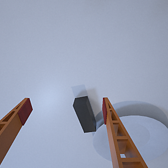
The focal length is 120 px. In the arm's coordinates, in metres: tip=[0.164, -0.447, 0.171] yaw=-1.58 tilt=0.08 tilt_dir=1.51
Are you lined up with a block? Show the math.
Block: pixel (85, 114)
Going straight down, the gripper lands at: (79, 68)
Gap right in the image ≈ 0.012 m
Gap up in the image ≈ -0.091 m
Image right, in the arm's axes = (cos(yaw), sin(yaw)) = (cos(-1.58), sin(-1.58)) = (-0.009, -1.000)
Image up, in the arm's axes = (-sin(yaw), cos(yaw)) = (1.000, -0.009)
Move = gap right · image right + gap up · image up = 0.012 · (-0.009, -1.000) + (-0.091) · (1.000, -0.009) = (-0.091, -0.011) m
Goal = tip + move = (0.164, -0.447) + (-0.091, -0.011) = (0.073, -0.458) m
Distance to move = √((-0.091)² + (-0.011)²) = 0.092 m
Lined up (within 0.02 m)? 0.092 ≥ 0.02, so no
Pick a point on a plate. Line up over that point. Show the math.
Plate: pixel (141, 135)
Going straight down, the gripper lands at: (79, 68)
Gap right in the image ≈ 0.153 m
Gap up in the image ≈ -0.171 m
Image right, in the arm's axes = (cos(yaw), sin(yaw)) = (cos(-1.58), sin(-1.58)) = (-0.009, -1.000)
Image up, in the arm's axes = (-sin(yaw), cos(yaw)) = (1.000, -0.009)
Move = gap right · image right + gap up · image up = 0.153 · (-0.009, -1.000) + (-0.171) · (1.000, -0.009) = (-0.172, -0.151) m
Goal = tip + move = (0.164, -0.447) + (-0.172, -0.151) = (-0.008, -0.598) m
Distance to move = √((-0.172)² + (-0.151)²) = 0.229 m
Already lined up (within 0.02 m)? 0.229 ≥ 0.02, so no
